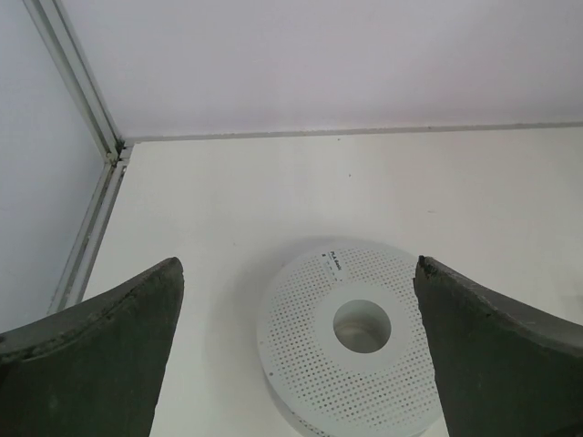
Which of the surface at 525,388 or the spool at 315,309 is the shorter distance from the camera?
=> The surface at 525,388
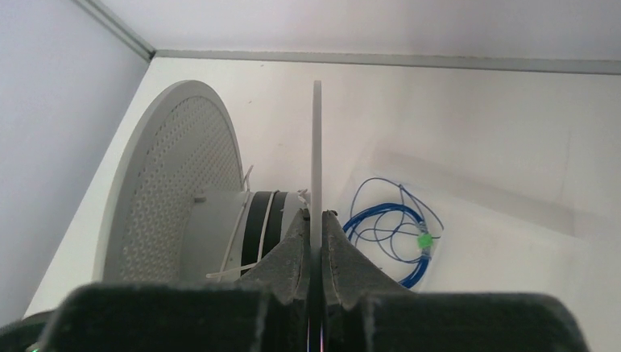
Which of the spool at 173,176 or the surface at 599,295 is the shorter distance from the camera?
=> The spool at 173,176
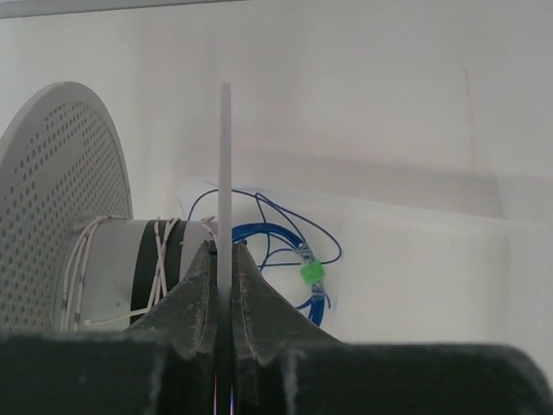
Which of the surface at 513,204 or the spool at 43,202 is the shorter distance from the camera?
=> The spool at 43,202
